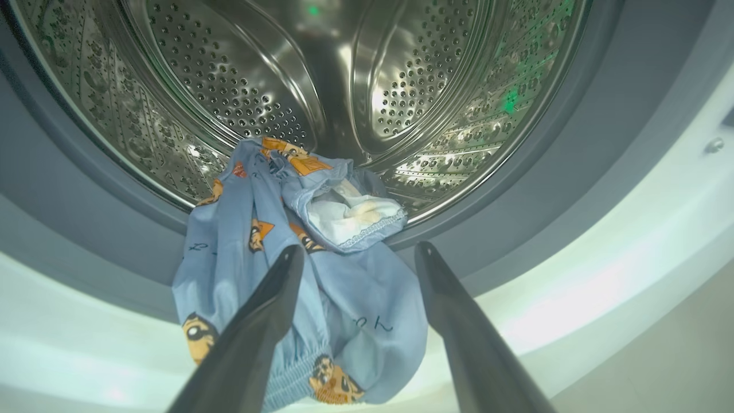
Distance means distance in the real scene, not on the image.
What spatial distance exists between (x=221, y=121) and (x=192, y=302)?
36.4 centimetres

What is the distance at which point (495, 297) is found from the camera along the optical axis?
18.9 cm

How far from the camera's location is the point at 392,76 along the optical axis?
0.430m

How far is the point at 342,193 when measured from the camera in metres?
0.237

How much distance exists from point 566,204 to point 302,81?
1.201 feet

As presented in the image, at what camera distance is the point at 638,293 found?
0.182 m

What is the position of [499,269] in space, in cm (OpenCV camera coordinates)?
(7.9, 4.1, 16.4)

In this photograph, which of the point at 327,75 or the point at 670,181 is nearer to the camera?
the point at 670,181

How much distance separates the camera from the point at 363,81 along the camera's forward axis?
418 mm

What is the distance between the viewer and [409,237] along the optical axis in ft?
0.705

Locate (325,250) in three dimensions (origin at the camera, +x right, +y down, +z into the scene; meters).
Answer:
(-0.024, 0.031, 0.172)

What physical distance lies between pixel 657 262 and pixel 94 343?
1.101ft

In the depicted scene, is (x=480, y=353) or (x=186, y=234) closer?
(x=480, y=353)

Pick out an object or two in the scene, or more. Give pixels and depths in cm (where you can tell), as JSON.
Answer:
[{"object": "steel drum", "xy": [402, 86], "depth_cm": 44.4}, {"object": "grey rubber ring", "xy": [573, 171]}]

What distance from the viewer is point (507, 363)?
0.056 m

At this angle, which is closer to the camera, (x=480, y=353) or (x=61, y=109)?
(x=480, y=353)

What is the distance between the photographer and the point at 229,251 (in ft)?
0.495
